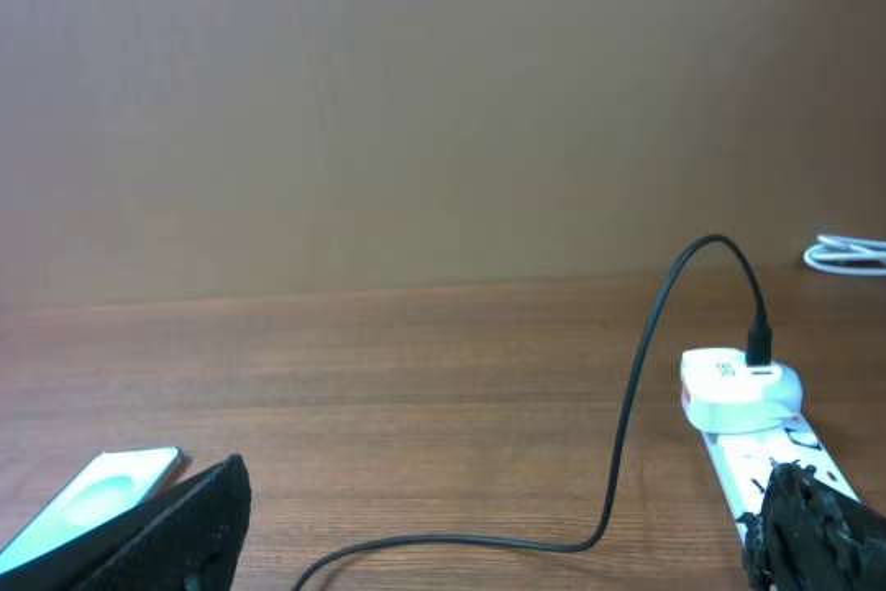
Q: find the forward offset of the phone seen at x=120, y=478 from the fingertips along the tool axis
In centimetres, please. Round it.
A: 20 centimetres
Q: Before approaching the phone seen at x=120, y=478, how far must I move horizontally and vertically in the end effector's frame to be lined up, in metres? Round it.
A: Left by 0.27 metres, down by 0.19 metres
